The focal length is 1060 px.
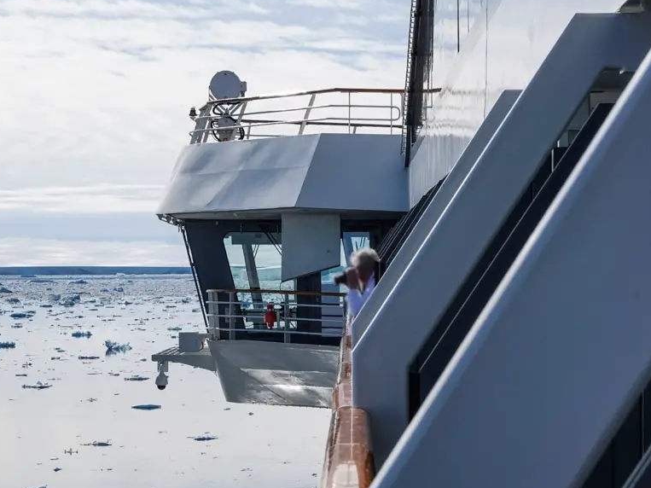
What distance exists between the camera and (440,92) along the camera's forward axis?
702 cm

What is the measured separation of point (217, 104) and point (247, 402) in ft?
13.7

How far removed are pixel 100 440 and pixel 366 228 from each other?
36.1 metres

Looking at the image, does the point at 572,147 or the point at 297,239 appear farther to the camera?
the point at 297,239

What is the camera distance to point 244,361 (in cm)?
1359

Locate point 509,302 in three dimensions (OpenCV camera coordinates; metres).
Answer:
(0.16, 0.05, 0.92)

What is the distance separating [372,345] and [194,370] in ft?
246

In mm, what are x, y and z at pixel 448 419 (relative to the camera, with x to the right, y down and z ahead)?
(108, 154, 931)

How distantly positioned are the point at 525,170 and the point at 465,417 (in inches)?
52.0

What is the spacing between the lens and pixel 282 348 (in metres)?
13.3

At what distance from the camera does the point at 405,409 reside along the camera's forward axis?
3.07m

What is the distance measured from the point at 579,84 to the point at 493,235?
41 centimetres

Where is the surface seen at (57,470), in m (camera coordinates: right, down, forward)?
(-11.03, 9.33, 43.41)

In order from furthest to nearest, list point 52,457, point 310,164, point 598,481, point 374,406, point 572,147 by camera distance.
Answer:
point 52,457
point 310,164
point 374,406
point 572,147
point 598,481

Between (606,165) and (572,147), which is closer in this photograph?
(606,165)

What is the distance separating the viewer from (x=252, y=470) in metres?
45.0

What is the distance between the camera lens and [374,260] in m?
5.83

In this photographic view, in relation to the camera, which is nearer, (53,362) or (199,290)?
(199,290)

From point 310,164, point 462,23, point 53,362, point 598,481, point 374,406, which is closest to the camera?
point 598,481

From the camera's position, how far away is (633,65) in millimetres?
2077

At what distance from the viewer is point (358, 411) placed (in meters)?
2.76

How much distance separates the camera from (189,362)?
49.4 ft

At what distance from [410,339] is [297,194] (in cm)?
1099
